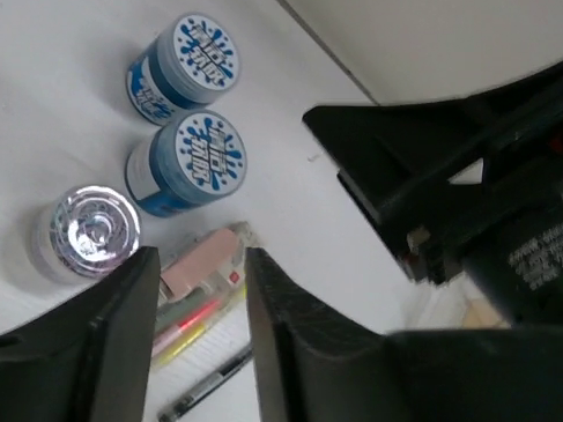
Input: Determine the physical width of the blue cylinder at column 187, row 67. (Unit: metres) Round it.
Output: 0.06
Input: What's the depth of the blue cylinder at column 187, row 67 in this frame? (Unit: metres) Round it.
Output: 0.31
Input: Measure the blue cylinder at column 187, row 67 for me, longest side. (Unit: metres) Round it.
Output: 0.09
